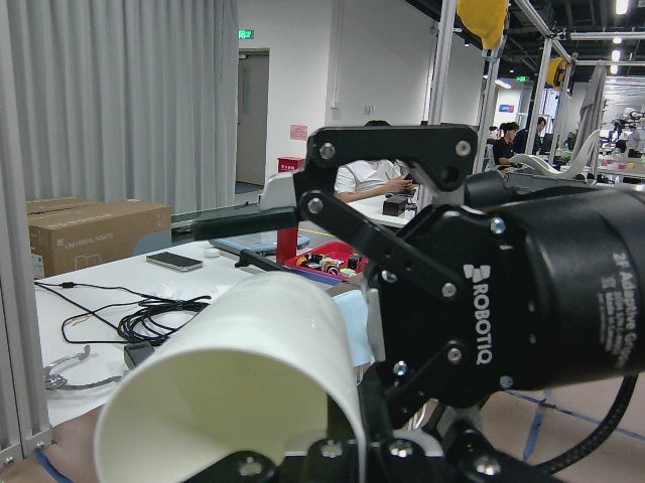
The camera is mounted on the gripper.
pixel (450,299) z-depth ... 7 inches
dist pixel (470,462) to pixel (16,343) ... 20 inches
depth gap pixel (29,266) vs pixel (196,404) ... 11 inches
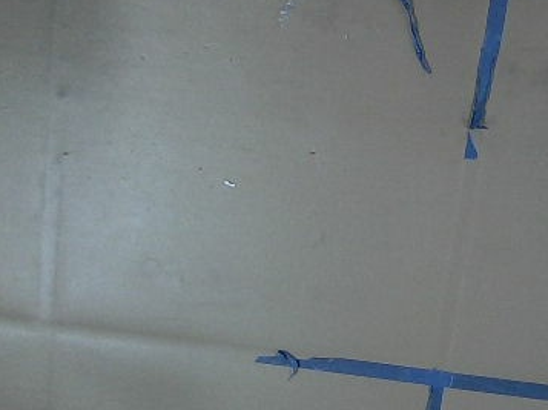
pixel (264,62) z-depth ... 16 inches
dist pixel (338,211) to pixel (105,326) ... 6 inches
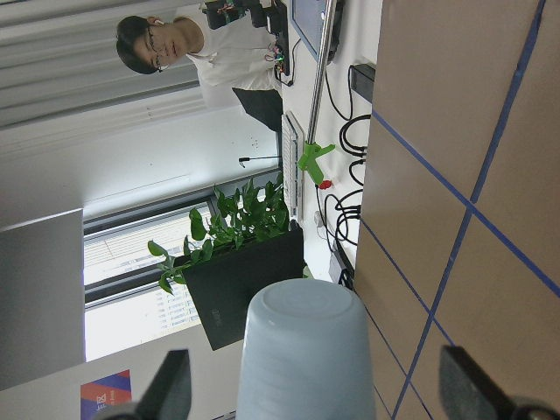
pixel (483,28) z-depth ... 15 inches
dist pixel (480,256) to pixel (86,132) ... 139 inches
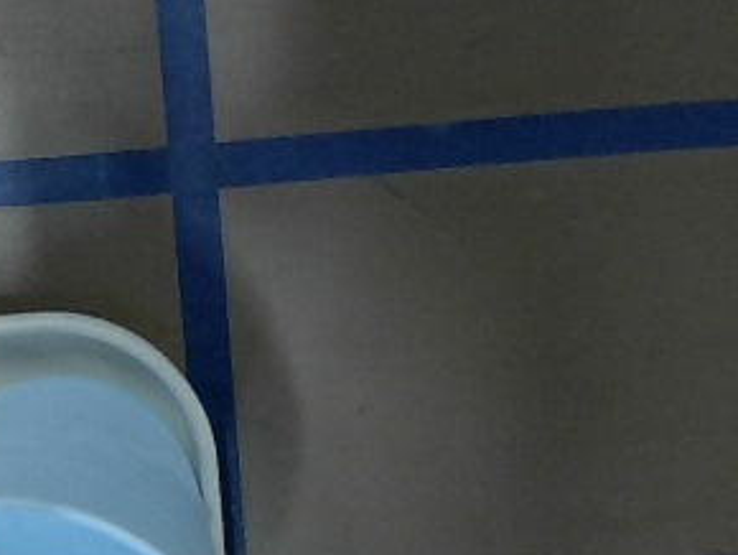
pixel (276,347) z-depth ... 10 inches
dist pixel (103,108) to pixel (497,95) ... 3 inches
